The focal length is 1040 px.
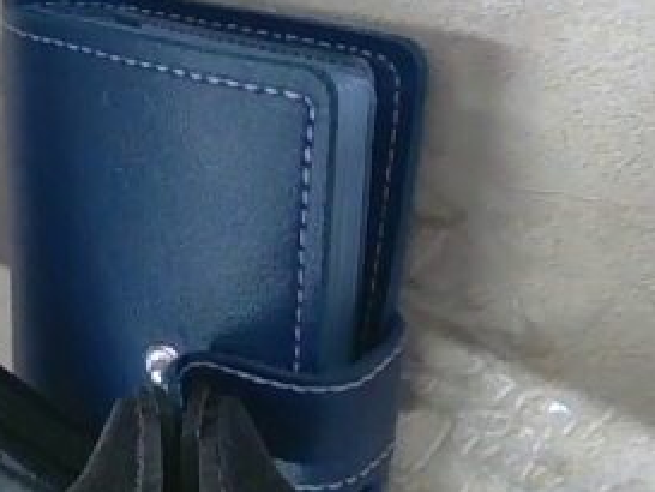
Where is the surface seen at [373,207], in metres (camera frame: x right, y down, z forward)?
(0.006, -0.006, 0.151)

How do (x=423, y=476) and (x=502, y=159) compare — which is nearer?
(x=502, y=159)

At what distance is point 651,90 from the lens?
5.45 inches

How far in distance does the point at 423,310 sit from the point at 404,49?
0.043 metres

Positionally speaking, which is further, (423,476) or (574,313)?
(423,476)

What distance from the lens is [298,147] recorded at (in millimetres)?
142

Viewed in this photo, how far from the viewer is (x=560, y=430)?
160 mm

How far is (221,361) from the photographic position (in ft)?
0.512

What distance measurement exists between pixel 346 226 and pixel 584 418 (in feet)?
0.148

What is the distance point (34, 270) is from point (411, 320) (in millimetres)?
63

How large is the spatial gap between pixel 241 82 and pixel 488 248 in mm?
44

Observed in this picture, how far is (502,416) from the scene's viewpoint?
0.165 m

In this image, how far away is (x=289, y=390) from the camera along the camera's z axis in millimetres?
152

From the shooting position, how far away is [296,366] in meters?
0.153

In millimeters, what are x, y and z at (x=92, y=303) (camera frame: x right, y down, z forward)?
(-39, 9, 168)

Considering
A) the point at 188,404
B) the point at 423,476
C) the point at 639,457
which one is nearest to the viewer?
the point at 188,404

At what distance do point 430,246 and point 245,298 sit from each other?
30mm

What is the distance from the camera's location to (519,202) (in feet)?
0.501

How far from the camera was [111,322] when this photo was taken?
0.166 metres

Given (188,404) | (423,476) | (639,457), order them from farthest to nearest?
(423,476)
(639,457)
(188,404)

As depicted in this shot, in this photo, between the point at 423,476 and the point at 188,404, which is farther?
the point at 423,476

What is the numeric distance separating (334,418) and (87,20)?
0.069 m

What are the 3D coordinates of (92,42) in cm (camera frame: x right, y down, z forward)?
(-3.5, -3.1, 15.2)
